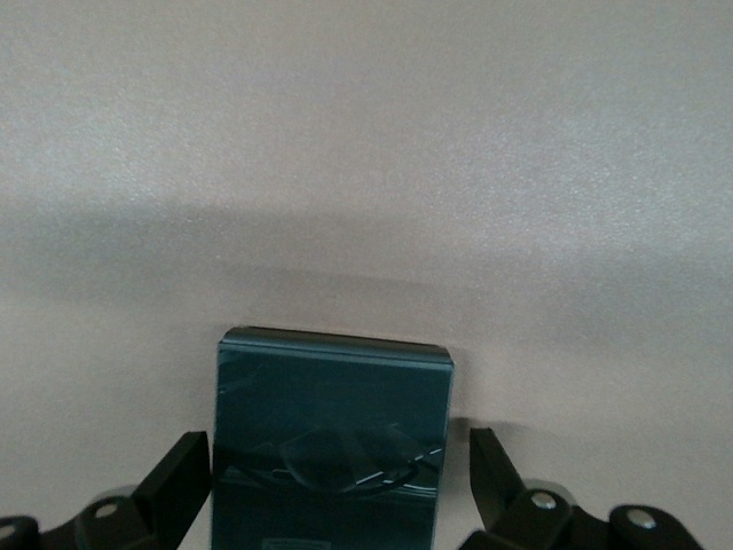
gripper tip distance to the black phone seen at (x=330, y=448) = 1.3 in
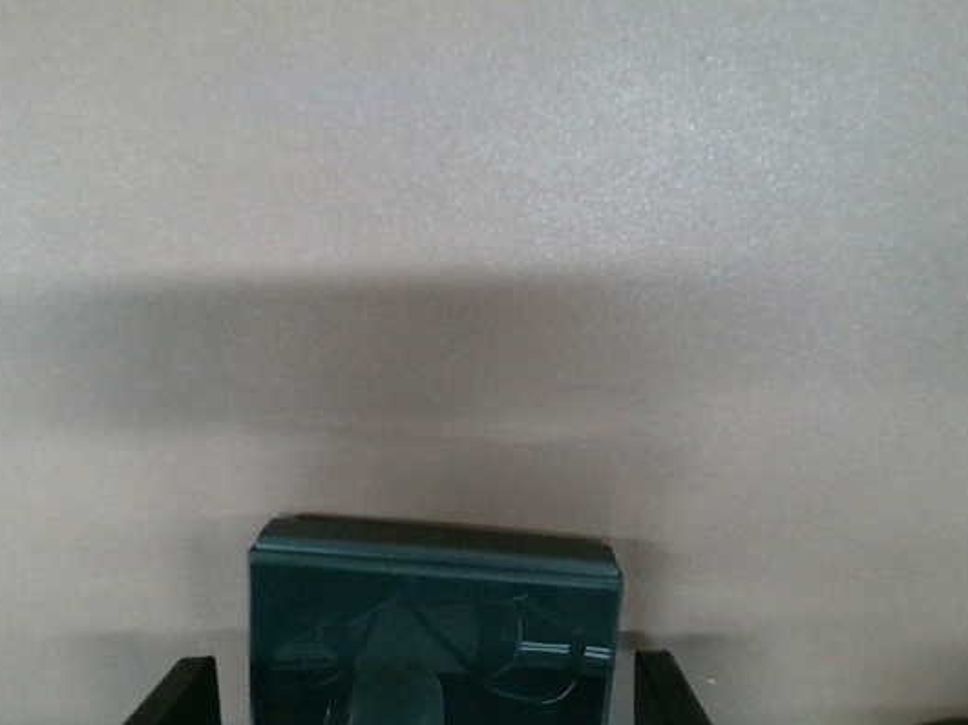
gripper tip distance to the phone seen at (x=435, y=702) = 1.1 in
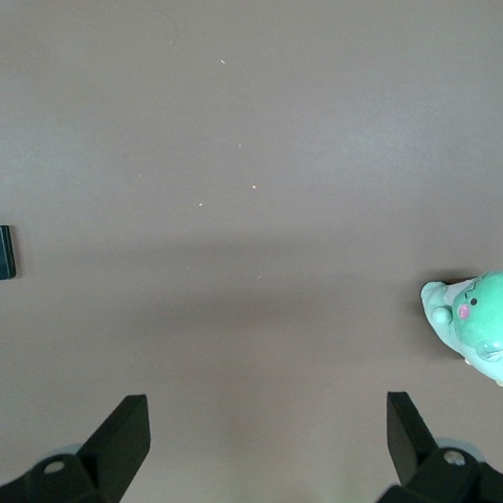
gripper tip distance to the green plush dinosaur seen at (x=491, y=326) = 13.6 in
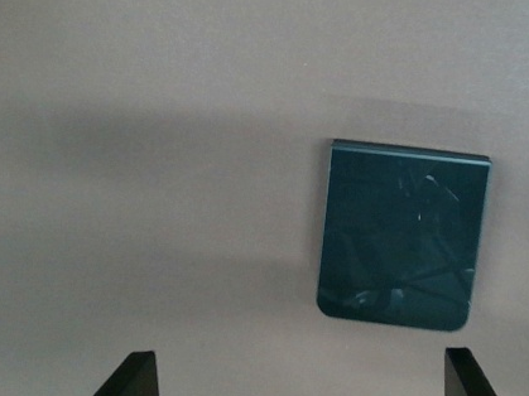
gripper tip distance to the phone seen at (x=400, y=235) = 3.0 in
